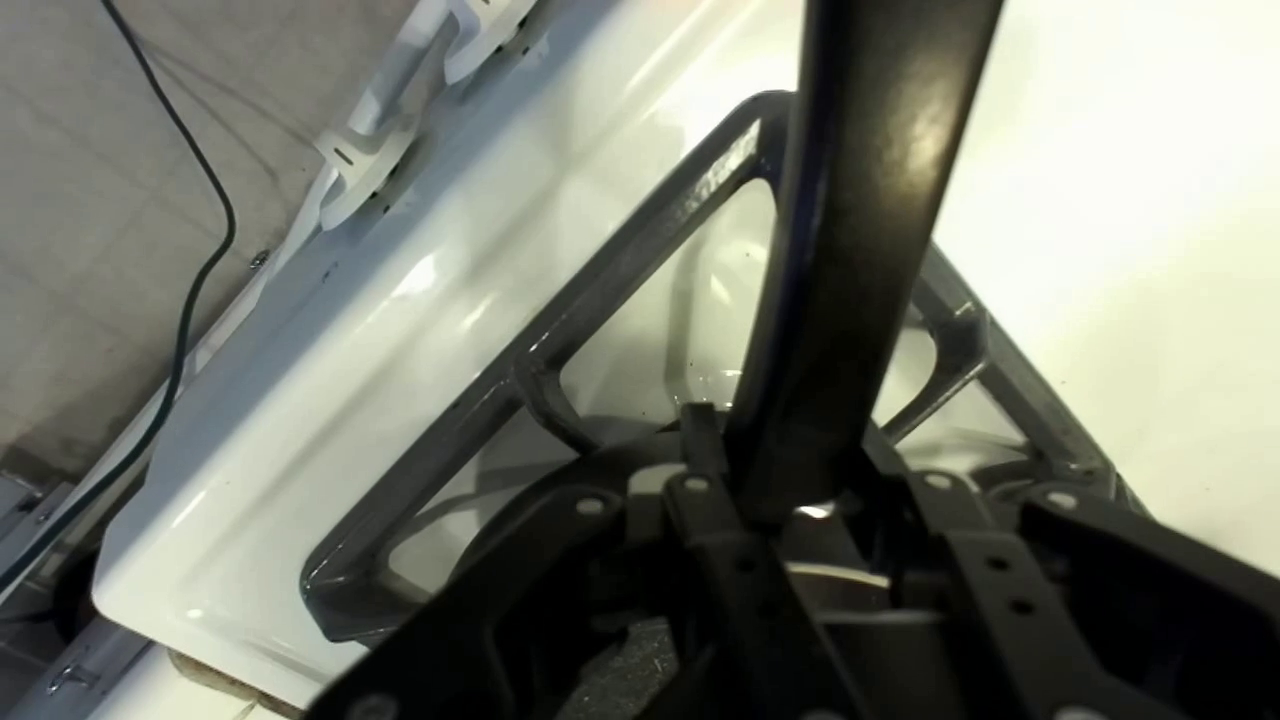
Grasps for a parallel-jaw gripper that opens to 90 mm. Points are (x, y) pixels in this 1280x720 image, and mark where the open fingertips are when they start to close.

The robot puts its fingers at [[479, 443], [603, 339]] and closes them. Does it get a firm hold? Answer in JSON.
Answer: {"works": true}

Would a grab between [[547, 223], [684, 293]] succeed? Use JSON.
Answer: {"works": false, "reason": "slips"}

